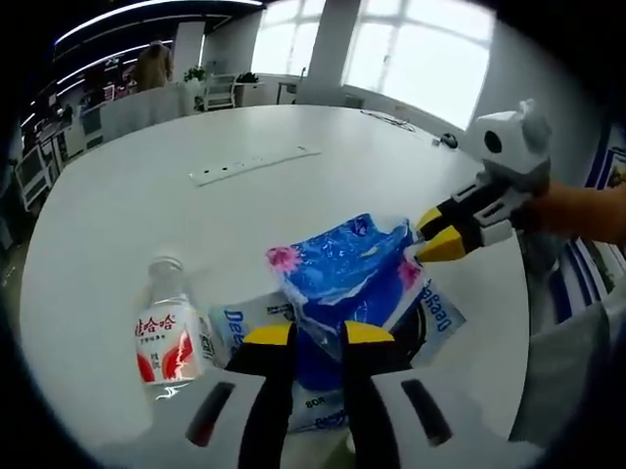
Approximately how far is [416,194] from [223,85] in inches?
125.92

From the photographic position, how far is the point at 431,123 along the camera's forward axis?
1813 millimetres

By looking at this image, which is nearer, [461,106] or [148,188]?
[148,188]

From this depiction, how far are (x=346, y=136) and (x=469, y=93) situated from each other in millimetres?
2032

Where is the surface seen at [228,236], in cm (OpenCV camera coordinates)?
(-10.2, 0.5, 21.8)

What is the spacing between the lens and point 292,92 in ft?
7.99

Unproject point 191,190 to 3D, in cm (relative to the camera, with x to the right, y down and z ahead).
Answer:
(-19.5, -6.5, 26.7)

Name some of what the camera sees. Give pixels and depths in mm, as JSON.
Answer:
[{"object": "white-and-blue tissue box", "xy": [256, 319], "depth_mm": 146}, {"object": "white counter", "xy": [147, 195], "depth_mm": 237}, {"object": "blue tissue pack", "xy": [342, 278], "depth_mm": 134}, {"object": "small bottle", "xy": [167, 337], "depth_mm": 81}, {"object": "white power strip", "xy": [252, 164], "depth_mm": 354}]

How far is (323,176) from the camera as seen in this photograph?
1.202 ft

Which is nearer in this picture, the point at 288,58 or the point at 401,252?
the point at 401,252

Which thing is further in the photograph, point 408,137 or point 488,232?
point 408,137

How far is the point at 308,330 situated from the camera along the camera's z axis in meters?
0.11

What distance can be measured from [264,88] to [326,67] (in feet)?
3.51

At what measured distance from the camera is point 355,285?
131mm

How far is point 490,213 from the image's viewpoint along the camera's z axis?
138mm

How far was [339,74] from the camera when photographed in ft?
7.21

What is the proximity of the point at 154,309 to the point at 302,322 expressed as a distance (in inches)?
3.76

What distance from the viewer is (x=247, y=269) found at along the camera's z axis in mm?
193
